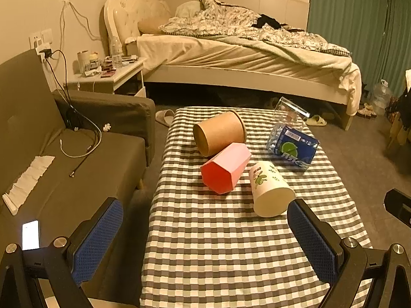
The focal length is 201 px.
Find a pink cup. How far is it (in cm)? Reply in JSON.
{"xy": [227, 168], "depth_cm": 32.4}
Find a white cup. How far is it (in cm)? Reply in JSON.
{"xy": [270, 188], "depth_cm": 28.5}
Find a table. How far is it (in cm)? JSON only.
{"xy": [228, 271], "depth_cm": 23.9}
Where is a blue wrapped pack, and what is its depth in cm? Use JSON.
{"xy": [293, 146], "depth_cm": 39.5}
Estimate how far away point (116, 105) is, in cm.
79.8
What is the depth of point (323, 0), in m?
2.012
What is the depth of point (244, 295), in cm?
20.9
